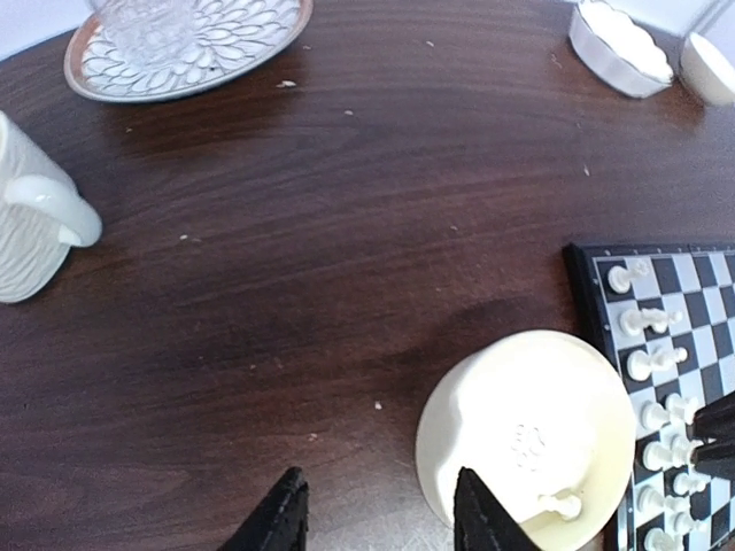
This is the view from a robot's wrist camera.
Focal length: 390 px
What's the horizontal offset of the bowl at (509, 416) from the tool tip in this view, in mm?
right 72
What's the horizontal offset of the board at (690, 278) from the tool tip in this view, in mm?
right 261
What's the horizontal offset of the small cup at (152, 31) from the tool tip in this view, in mm?
left 168
How much up-down offset separates the small cup at (152, 31) from the TCP's approach line in the tool frame, in mm?
up 171
